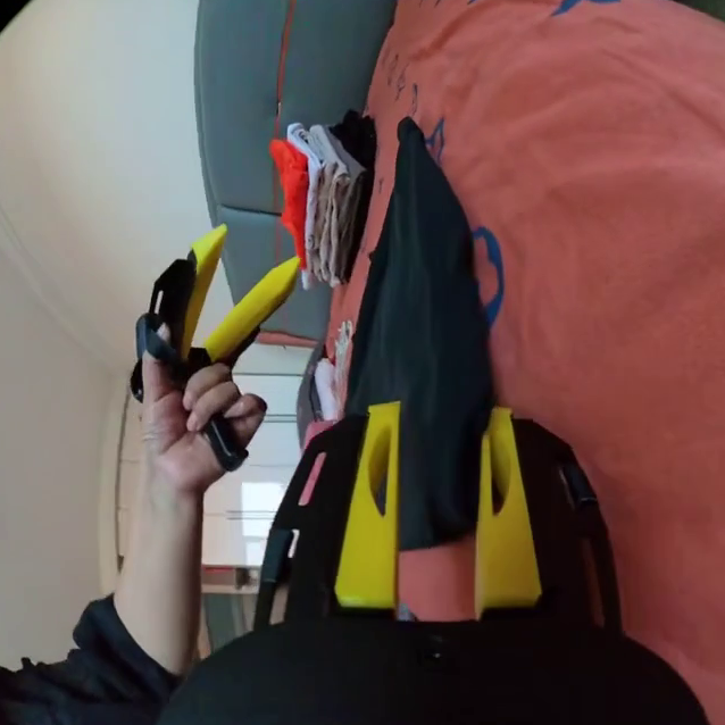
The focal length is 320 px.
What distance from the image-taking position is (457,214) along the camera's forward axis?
0.731 feet

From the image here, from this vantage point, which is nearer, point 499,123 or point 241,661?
point 241,661

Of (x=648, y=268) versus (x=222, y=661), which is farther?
(x=648, y=268)

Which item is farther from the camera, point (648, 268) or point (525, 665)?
point (648, 268)

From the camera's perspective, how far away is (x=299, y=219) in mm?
896

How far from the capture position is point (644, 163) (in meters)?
0.079

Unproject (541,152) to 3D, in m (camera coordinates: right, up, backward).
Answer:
(0.092, 0.122, -0.141)

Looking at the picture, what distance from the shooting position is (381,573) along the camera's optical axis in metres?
0.059

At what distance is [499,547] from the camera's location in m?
0.059

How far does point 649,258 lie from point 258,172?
168.4cm

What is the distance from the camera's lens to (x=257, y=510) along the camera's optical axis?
3148 mm

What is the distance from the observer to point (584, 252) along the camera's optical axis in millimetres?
116

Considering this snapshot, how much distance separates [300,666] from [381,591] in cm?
2.3

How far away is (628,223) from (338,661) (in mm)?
161

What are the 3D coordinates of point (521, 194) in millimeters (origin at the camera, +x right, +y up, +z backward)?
(89, 104, -163)

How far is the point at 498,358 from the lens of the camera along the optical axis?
190 mm

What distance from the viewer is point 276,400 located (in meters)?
3.403

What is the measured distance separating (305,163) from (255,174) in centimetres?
80.7

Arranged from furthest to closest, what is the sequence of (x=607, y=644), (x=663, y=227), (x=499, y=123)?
(x=499, y=123) > (x=663, y=227) > (x=607, y=644)

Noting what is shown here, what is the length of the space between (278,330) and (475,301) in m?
2.331

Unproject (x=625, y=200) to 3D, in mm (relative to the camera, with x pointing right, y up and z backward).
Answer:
(100, 71, -91)

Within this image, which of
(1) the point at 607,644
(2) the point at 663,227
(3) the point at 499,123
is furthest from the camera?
(3) the point at 499,123

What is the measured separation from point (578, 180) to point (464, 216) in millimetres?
113
